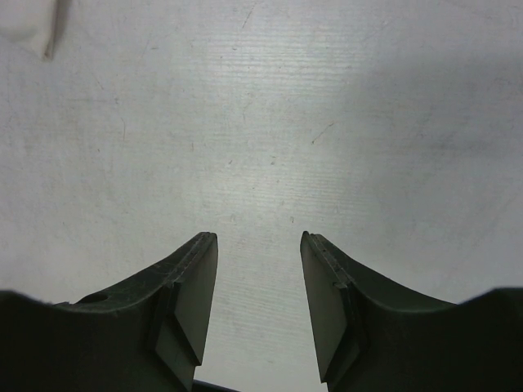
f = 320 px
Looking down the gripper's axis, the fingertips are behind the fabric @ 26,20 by 0.214 m.
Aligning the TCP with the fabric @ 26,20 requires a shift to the left.
